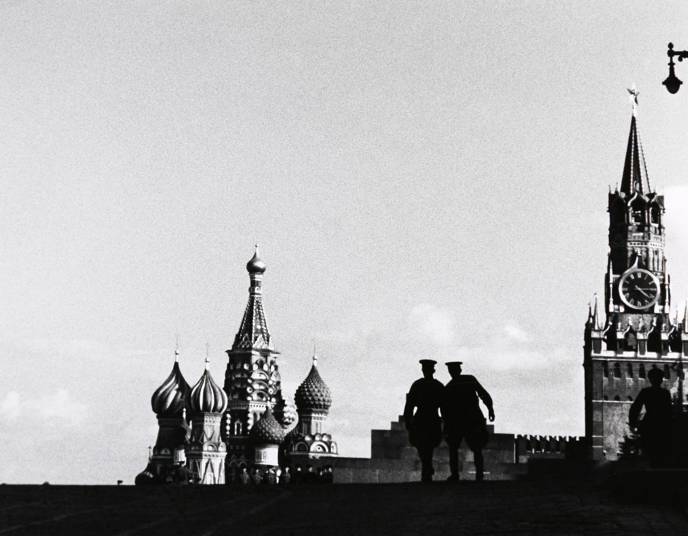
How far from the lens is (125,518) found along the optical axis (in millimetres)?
14039

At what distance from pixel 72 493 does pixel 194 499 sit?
141 cm

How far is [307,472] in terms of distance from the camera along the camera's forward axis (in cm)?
3375

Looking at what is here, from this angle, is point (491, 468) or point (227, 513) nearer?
point (227, 513)

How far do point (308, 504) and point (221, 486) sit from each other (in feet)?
7.64

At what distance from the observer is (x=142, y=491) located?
16516mm

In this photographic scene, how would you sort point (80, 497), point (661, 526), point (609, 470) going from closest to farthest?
point (661, 526) → point (80, 497) → point (609, 470)

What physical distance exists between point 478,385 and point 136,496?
424 cm

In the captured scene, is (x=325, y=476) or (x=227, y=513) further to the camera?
(x=325, y=476)

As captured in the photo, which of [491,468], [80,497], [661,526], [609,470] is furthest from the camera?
[491,468]

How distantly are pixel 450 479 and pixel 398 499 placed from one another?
2.21 metres

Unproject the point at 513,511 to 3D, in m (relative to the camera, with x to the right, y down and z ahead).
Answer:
(1.48, 2.12, 13.81)

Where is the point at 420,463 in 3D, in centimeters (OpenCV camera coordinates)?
(128, 328, 2661)

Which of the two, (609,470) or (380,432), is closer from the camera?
(609,470)

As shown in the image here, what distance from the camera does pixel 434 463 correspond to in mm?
26562

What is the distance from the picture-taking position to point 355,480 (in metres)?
25.7

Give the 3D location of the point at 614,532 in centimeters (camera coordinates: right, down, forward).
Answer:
(206, 202, 1207)

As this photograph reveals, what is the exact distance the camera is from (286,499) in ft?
51.3

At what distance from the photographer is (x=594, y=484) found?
15.8 m

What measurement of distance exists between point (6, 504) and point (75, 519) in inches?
59.8

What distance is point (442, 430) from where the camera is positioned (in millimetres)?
20875

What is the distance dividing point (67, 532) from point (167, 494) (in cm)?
310

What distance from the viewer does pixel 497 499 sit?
14773 mm
